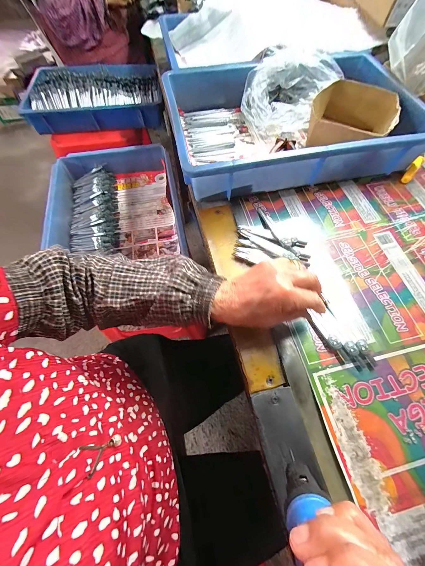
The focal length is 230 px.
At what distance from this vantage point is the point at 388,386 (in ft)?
0.901

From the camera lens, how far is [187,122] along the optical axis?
0.484 meters

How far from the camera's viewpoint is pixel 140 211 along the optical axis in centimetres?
60.6

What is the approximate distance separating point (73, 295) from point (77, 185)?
49.1 centimetres

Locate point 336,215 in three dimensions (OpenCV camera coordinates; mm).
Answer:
(209, -114, 390)

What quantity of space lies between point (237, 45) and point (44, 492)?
3.293 feet

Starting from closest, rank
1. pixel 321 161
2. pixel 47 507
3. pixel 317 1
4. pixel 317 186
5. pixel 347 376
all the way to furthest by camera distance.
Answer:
1. pixel 47 507
2. pixel 347 376
3. pixel 321 161
4. pixel 317 186
5. pixel 317 1

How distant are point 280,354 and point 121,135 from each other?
33.27 inches

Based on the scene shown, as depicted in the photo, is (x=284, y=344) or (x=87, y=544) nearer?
(x=87, y=544)

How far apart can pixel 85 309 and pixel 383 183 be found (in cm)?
53.5

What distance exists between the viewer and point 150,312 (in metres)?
0.271

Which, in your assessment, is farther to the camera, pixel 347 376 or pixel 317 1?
pixel 317 1

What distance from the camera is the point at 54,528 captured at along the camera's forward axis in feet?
0.562

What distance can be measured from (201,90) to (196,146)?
12.0 centimetres

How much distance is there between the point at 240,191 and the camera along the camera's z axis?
15.61 inches

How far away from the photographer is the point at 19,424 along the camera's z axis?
188 mm

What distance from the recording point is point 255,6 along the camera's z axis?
0.607 meters

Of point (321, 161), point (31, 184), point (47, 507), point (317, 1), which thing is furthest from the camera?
point (31, 184)

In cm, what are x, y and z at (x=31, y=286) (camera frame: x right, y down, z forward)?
(-19.5, 0.4, 24.9)

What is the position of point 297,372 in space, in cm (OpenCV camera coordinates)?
(10.2, 10.8, 27.9)

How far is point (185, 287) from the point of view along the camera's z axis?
0.851 feet

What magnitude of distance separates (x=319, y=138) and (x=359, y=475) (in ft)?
1.547

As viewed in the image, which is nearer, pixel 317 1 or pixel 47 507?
pixel 47 507
